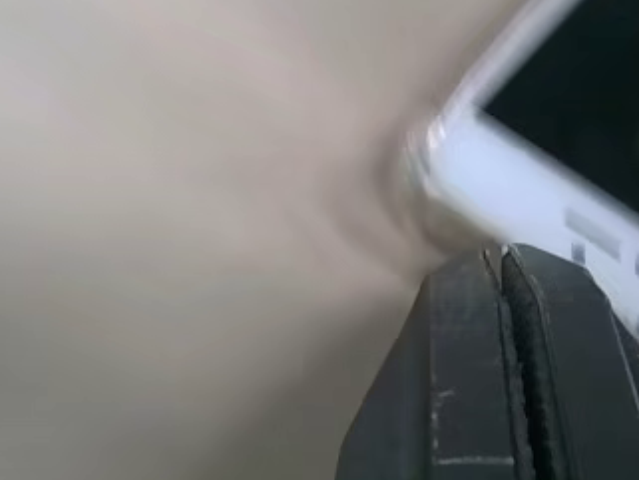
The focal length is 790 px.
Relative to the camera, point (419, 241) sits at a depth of 109 millimeters.
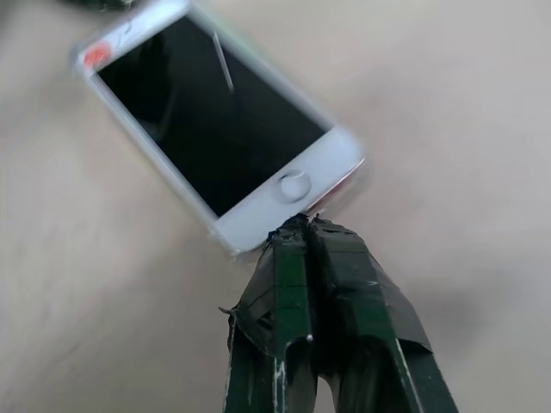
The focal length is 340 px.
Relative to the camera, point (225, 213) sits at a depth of 114 millimeters.
